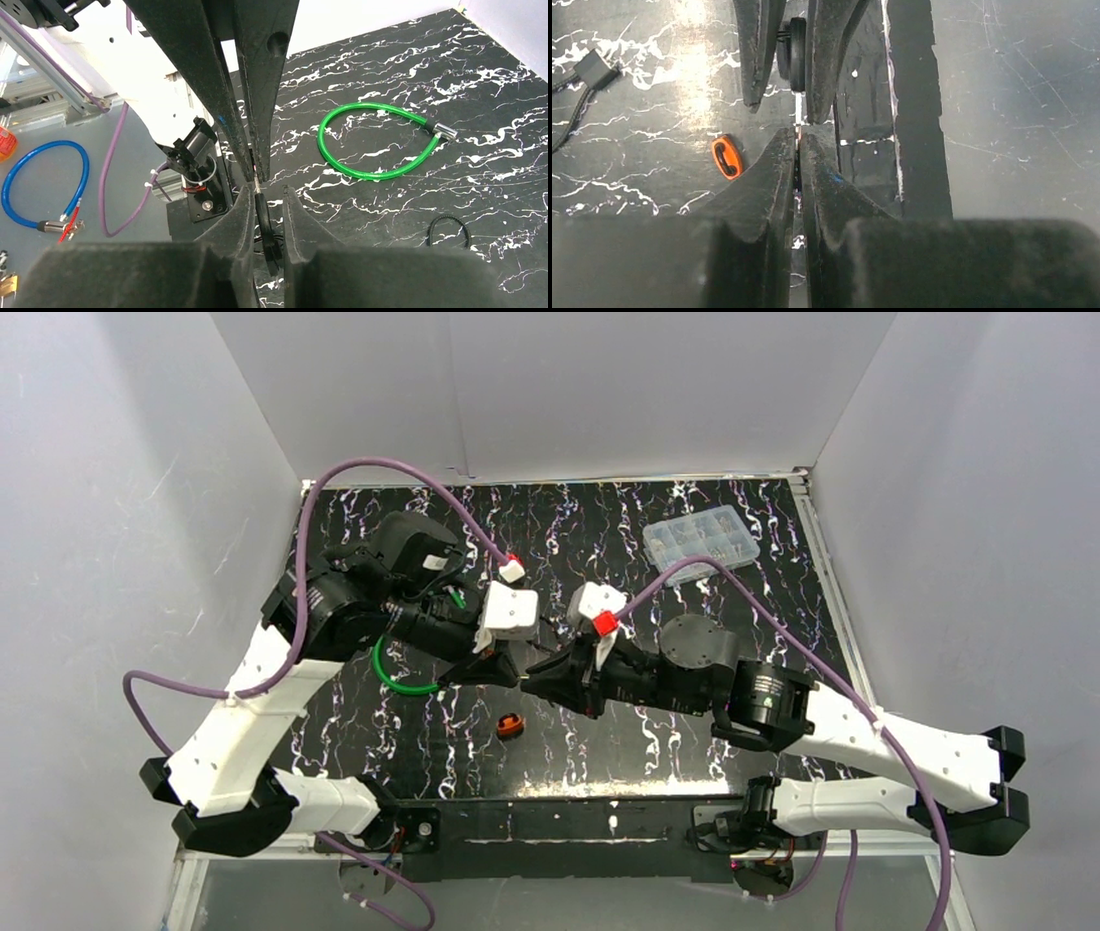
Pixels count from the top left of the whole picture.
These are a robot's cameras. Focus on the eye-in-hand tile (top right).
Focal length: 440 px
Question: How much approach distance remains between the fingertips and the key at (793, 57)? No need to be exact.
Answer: 10mm

